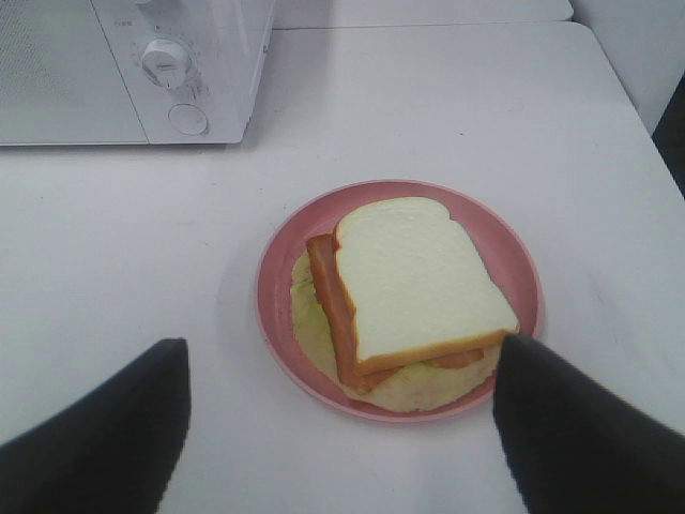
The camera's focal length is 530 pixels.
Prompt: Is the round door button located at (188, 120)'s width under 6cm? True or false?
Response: True

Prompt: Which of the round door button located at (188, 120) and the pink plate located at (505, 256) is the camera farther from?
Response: The round door button

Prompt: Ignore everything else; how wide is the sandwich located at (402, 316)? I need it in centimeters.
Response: About 13.7cm

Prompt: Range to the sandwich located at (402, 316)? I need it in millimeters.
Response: About 347mm

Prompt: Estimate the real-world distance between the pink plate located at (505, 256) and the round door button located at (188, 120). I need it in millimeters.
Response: About 310mm

